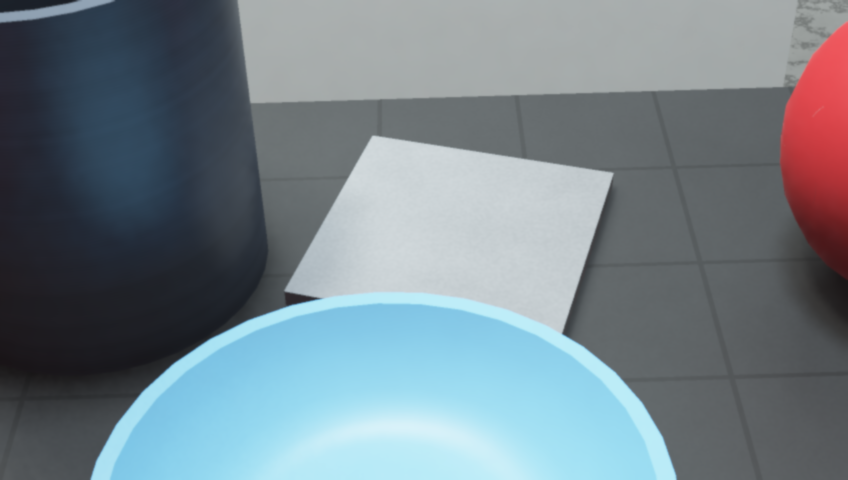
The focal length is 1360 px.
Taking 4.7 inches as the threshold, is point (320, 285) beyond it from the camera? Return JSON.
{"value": true}
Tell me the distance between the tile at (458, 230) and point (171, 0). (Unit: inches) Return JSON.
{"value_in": 3.5}
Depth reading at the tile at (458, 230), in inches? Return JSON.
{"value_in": 11.4}
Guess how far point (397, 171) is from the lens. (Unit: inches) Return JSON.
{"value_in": 12.1}
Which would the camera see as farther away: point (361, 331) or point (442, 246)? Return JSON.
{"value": "point (442, 246)"}
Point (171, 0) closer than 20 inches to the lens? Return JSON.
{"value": true}
